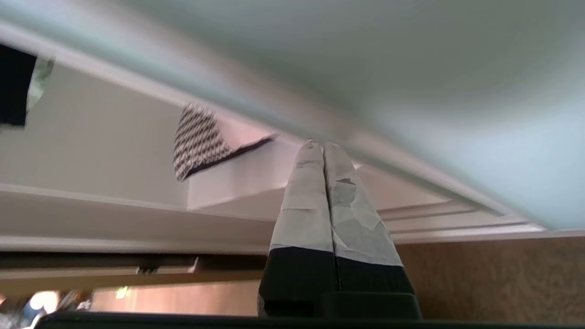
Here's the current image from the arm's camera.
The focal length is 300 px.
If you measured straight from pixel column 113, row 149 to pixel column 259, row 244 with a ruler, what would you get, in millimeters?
About 566 millimeters.
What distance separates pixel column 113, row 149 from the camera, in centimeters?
About 76.6 centimeters.
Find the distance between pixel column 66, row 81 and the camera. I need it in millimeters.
About 712 millimeters.
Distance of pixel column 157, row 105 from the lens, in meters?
About 0.859 meters.
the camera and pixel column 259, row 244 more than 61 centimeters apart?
Yes.
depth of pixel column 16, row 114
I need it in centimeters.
About 46.6 centimeters.
